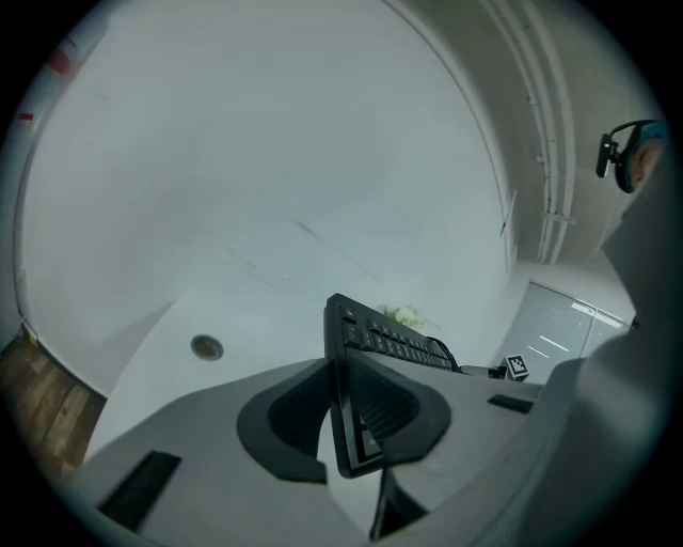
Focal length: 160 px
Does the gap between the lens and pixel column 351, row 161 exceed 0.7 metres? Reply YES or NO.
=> NO
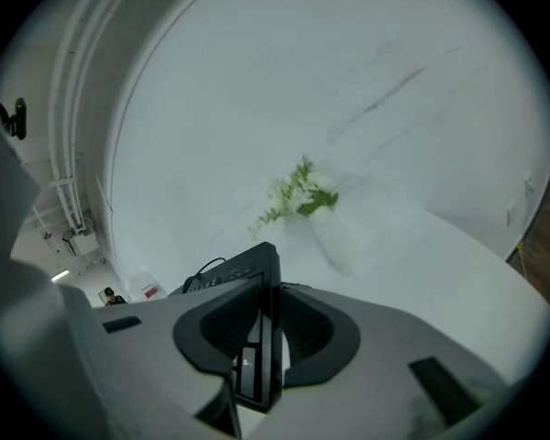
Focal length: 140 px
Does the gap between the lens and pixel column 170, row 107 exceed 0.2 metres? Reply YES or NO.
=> YES
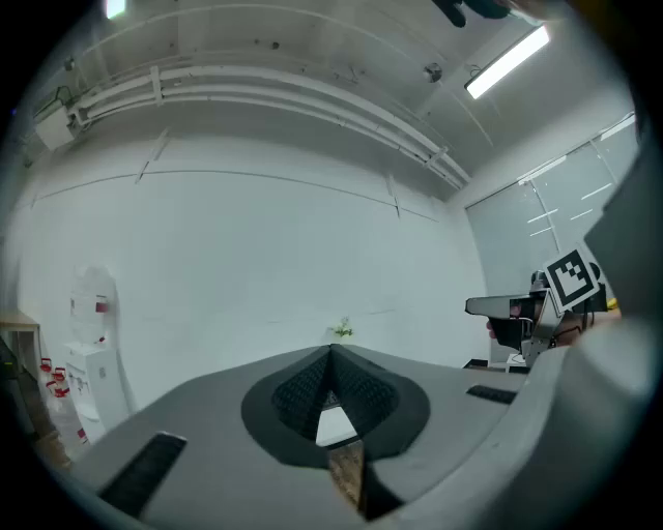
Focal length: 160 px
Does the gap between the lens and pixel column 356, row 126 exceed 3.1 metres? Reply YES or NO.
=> NO
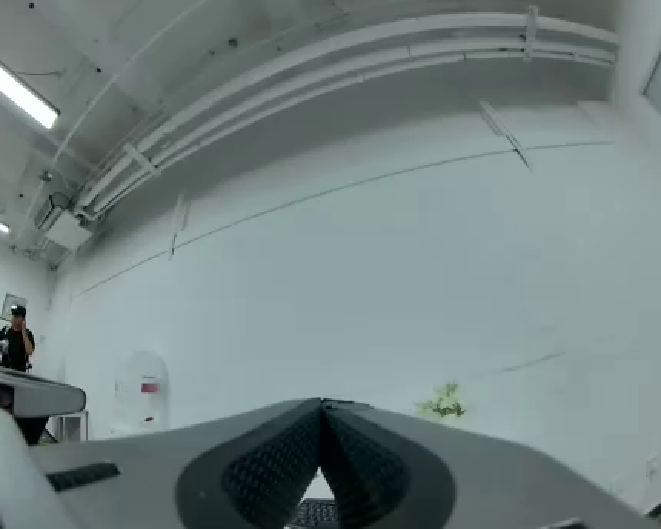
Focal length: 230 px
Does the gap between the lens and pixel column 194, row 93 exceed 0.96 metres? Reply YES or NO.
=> YES
